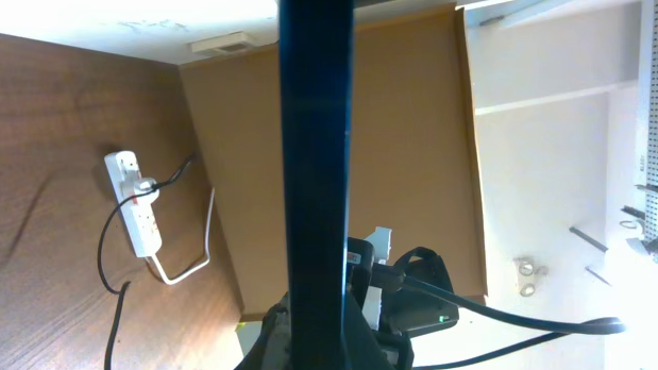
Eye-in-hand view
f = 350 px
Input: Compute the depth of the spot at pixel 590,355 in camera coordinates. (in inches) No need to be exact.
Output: 104
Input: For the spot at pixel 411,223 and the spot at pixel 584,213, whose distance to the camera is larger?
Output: spot at pixel 584,213
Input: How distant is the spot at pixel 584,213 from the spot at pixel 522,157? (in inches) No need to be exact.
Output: 27
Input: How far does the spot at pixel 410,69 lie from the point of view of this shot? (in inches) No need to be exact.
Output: 36
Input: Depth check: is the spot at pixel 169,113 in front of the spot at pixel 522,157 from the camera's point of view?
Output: yes
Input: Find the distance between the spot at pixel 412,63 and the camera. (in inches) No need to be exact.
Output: 36
